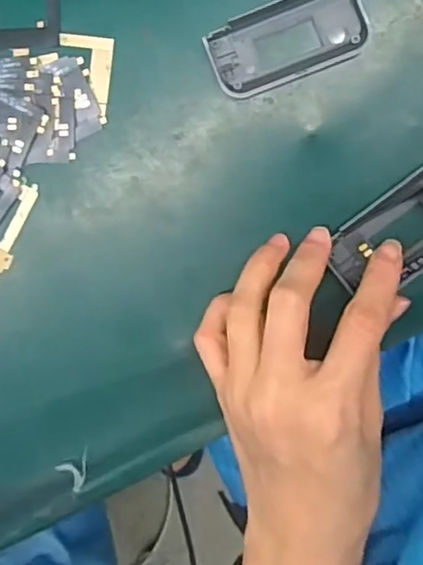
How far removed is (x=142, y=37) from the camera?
0.940 feet

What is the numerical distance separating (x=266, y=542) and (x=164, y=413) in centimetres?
7.3

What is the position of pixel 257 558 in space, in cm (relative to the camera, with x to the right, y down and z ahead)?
(1.8, 11.6, 30.9)

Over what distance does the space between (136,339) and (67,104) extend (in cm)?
12.5

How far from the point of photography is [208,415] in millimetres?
330

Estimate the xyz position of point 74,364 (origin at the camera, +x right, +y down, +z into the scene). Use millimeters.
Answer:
(-71, 39, 327)

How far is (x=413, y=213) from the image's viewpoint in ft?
0.99

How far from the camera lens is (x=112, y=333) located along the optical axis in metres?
0.32

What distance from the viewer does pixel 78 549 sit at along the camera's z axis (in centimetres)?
60.3

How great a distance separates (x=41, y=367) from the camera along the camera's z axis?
0.33 m

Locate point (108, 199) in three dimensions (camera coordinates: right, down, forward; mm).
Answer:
(-53, -44, 308)

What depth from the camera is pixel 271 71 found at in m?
0.29

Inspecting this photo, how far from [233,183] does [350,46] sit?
8.7 cm

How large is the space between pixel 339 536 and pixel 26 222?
201 mm

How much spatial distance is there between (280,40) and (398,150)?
7.8 cm

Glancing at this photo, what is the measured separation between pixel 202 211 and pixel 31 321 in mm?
107

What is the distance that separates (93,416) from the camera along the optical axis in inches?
13.14

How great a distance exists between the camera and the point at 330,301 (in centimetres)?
30.7
